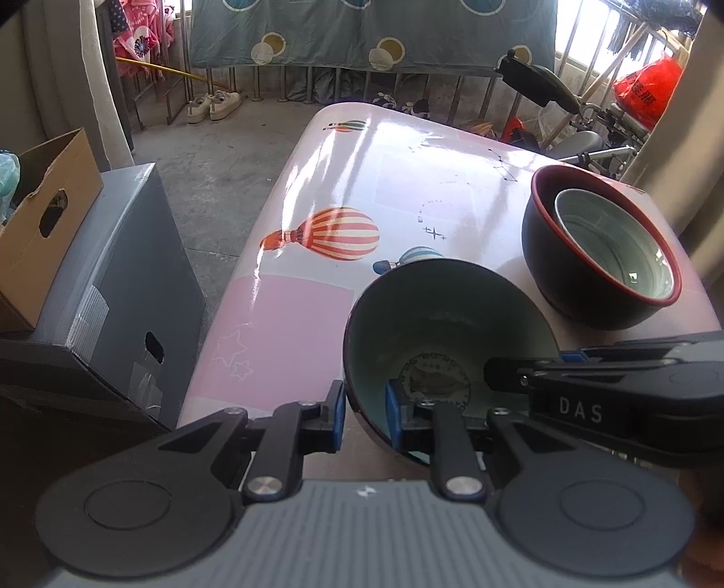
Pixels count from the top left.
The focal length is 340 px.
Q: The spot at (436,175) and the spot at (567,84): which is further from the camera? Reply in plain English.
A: Farther: the spot at (567,84)
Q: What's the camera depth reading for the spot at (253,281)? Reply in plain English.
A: About 238 mm.
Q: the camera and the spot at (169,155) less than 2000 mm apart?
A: Yes.
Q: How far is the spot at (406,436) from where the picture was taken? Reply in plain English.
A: Depth: 96 mm.
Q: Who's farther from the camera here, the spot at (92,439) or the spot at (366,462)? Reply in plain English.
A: I think the spot at (92,439).
